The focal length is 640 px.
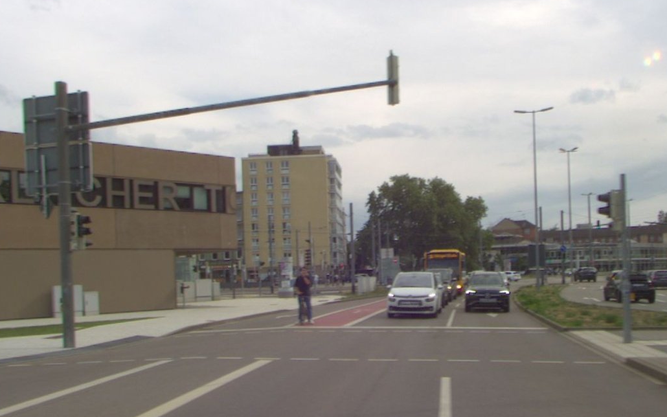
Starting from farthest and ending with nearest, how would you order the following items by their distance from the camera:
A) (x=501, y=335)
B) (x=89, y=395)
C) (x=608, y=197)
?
(x=501, y=335) > (x=608, y=197) > (x=89, y=395)

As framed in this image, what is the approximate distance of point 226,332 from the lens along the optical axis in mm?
18260

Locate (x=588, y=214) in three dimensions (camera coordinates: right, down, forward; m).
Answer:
(25.55, 0.65, 63.03)

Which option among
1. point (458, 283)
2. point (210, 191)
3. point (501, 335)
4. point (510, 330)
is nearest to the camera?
point (501, 335)

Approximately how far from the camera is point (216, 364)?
10.6 m

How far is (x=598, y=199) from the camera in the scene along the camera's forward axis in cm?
1349

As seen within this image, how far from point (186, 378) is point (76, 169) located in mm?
8767

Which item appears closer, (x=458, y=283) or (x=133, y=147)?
(x=133, y=147)

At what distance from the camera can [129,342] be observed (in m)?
16.5

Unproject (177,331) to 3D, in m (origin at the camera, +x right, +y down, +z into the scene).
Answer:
(-4.69, 3.58, 19.03)

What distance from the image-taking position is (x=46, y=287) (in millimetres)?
27407

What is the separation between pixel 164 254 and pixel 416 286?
1384 cm

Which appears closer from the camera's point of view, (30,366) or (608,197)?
(30,366)

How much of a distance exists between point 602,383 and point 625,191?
612 cm

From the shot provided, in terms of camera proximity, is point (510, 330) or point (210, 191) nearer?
point (510, 330)

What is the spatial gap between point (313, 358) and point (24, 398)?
497 cm

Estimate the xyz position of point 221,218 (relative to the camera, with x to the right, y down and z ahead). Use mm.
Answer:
(-5775, 550, 33249)

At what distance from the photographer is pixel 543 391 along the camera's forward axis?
7.99m

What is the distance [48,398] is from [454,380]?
5.39m

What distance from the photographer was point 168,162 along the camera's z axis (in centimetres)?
3162

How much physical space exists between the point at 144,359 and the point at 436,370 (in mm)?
5603

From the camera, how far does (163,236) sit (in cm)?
3107

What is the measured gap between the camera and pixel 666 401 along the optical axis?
7313 millimetres
